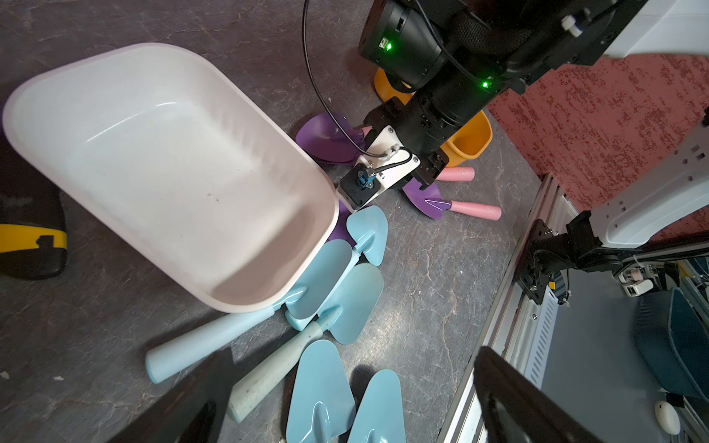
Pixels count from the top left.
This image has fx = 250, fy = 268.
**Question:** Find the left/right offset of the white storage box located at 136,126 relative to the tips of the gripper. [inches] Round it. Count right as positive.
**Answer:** -9

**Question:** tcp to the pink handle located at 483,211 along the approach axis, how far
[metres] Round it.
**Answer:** 0.35

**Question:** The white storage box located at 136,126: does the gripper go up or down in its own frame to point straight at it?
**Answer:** up

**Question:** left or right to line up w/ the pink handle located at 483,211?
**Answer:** right

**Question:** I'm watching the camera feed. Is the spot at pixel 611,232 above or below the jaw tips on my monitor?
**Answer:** above

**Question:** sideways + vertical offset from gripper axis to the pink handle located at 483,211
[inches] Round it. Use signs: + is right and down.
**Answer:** [10, 4]

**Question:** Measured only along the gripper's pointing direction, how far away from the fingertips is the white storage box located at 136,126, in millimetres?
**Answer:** 215

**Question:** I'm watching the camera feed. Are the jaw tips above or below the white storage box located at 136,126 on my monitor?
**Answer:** below

